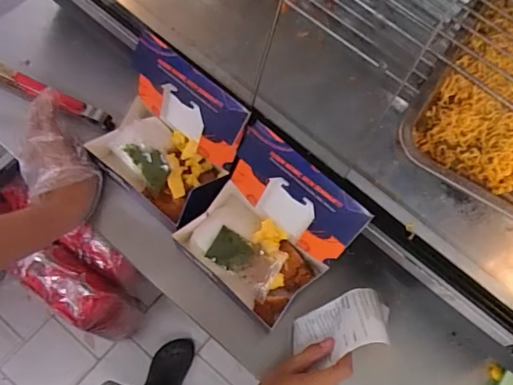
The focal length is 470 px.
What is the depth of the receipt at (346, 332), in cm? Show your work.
Edge pixels: (292, 345), (388, 310)
True size ≈ 13.0 cm
Apparent size = √((388 - 292)² + (345 - 310)²) = 102 px
Distance from the camera = focal length · true size / apparent size = 470 · 13.0 / 102 = 59.9 cm
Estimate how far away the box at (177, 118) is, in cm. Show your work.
Edge pixels: (134, 51), (242, 137)
True size ≈ 18.2 cm
Apparent size = √((242 - 134)² + (137 - 51)²) = 138 px
Distance from the camera = focal length · true size / apparent size = 470 · 18.2 / 138 = 62.0 cm
